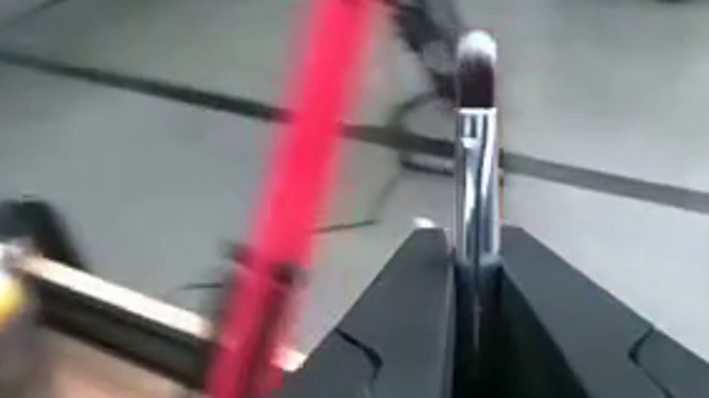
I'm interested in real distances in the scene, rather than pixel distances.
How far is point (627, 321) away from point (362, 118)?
216.5 centimetres

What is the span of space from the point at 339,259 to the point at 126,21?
1658 mm

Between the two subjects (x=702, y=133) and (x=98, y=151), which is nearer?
(x=702, y=133)

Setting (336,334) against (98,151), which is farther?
(98,151)

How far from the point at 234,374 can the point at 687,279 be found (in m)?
1.464

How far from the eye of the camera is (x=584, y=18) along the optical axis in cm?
249.1

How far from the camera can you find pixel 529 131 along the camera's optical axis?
6.786 feet

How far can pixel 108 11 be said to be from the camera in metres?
3.099

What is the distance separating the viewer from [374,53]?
2507mm

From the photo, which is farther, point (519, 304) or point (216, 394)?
point (216, 394)

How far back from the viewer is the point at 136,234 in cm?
198.5

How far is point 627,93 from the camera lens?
7.008ft

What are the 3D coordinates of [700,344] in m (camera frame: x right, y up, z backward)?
(0.626, -0.262, -1.465)

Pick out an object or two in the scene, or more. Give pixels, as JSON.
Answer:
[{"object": "thin dark paintbrush", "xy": [474, 143]}]

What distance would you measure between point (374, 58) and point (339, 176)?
23.57 inches

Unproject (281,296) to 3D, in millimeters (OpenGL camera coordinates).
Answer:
(-26, -35, -303)

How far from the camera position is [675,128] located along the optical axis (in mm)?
1971

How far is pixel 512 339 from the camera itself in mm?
84
